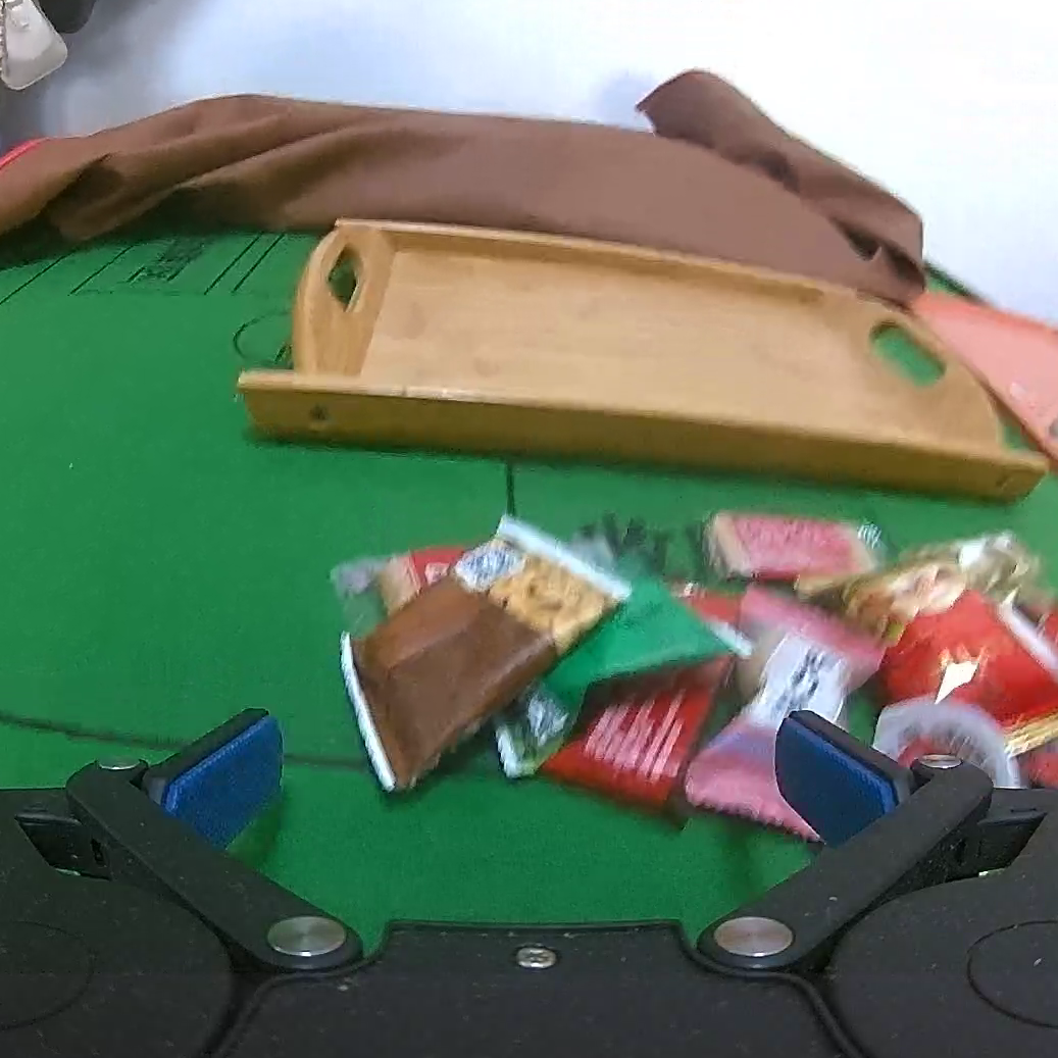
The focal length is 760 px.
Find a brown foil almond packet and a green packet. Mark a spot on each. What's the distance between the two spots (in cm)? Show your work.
Brown foil almond packet: pixel (462, 650), depth ≈ 18.1 cm
Green packet: pixel (654, 631), depth ≈ 18.4 cm
Difference in the image plane ≈ 4.7 cm
Depth difference = 18.4 - 18.1 = 0.3 cm
Straight-line distance = sqrt(difference in the image plane^2 + depth difference^2) = sqrt(4.7^2 + 0.3^2) = 4.7 cm
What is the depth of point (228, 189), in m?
0.489
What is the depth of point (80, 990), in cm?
4.6
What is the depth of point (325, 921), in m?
0.062
